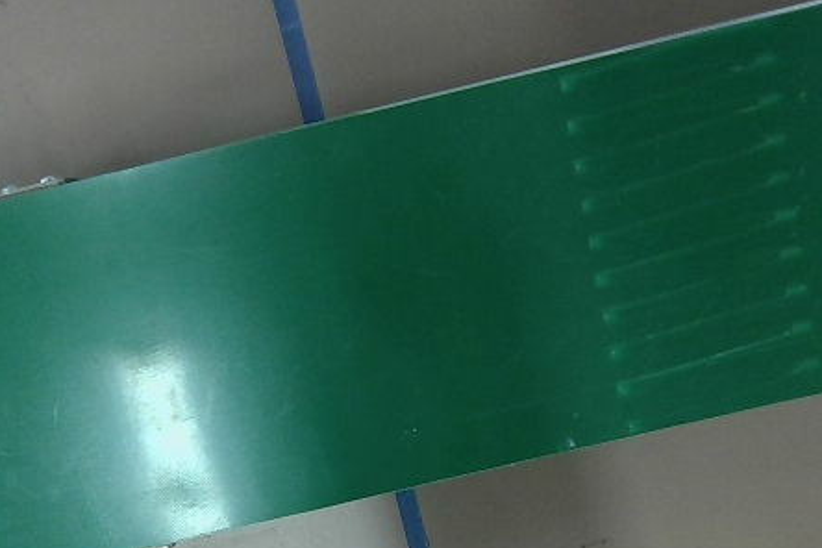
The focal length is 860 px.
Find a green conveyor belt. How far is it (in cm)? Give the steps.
Pixel: (684, 230)
Edges: (369, 113), (455, 475)
Apparent size = √((455 − 369)² + (475 − 113)²) = 372 px
True size ≈ 14.8 cm
Distance from the camera = focal length × true size ÷ apparent size = 860 × 14.8 ÷ 372 = 34.2 cm
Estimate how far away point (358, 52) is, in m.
0.386
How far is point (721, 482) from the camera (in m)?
0.427
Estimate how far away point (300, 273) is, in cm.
33.8
